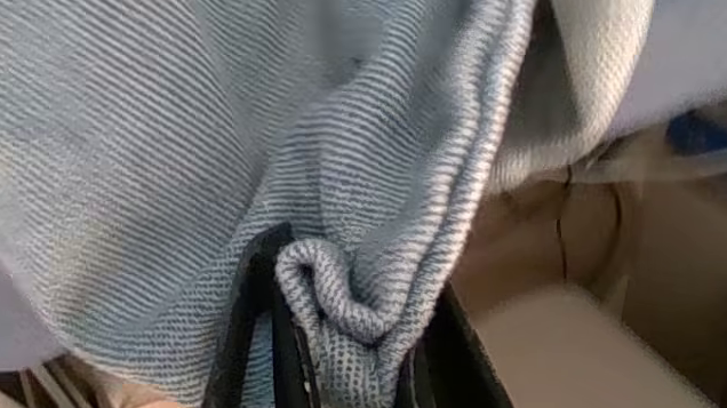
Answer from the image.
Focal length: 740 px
Query: How far from the camera would you say the point at (686, 76) is? Tell me briefly.
Result: I'd say 28.2 cm.
Query: Estimate how far the point at (22, 328) lies from the point at (573, 378) in the physical scene. Tell me briefly.
Result: approx 90.8 cm
Query: distance from camera to the point at (661, 186)? Tell me briefly.
Result: Maybe 109.1 cm.
Query: What is the distance between the camera and the point at (573, 378)? Tell me briefly.
Result: Around 98.6 cm.
Query: From where this photo was taken, how far away is the point at (22, 328)? Tell me briefly.
Result: Looks like 17.4 cm.
Query: farther from camera: the point at (698, 265) or the point at (679, 13)? Tell me briefly.
Result: The point at (698, 265) sits farther back.
